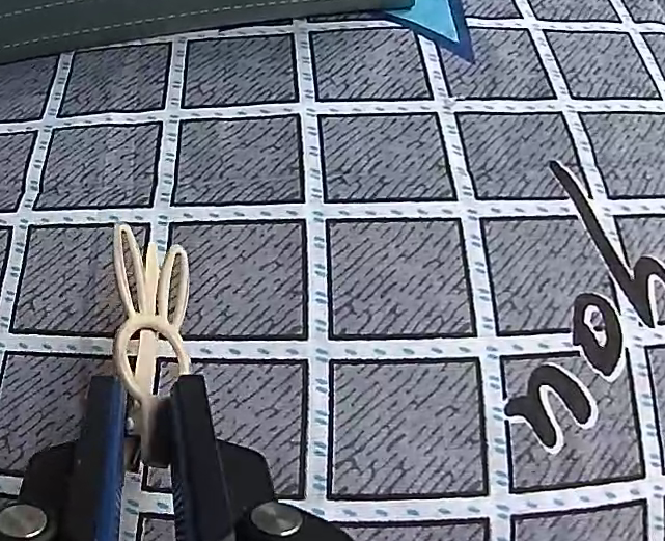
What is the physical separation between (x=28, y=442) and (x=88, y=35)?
144 mm

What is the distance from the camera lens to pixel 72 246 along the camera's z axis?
0.170 meters

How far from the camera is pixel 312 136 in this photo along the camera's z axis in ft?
0.619

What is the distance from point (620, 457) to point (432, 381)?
0.179 ft

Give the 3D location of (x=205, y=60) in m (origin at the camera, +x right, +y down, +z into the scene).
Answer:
(-0.041, -0.071, 0.206)

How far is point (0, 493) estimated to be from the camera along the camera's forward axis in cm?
13.6

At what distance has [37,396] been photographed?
149 mm

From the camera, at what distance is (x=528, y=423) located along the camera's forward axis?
5.89 inches

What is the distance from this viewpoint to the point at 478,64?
20.5cm

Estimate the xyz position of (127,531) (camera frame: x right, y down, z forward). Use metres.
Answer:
(-0.044, 0.061, 0.135)

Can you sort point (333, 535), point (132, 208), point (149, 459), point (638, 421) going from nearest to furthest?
1. point (333, 535)
2. point (149, 459)
3. point (638, 421)
4. point (132, 208)

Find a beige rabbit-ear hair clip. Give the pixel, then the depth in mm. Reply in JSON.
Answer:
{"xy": [148, 307], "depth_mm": 145}

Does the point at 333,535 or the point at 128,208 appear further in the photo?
the point at 128,208

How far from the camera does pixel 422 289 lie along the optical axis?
0.166 meters

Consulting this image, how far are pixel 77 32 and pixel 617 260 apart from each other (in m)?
0.193

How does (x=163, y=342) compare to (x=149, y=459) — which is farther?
(x=163, y=342)

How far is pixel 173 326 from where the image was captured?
0.145 meters

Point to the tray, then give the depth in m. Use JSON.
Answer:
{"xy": [76, 22], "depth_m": 0.198}

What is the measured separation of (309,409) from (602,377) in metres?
0.077
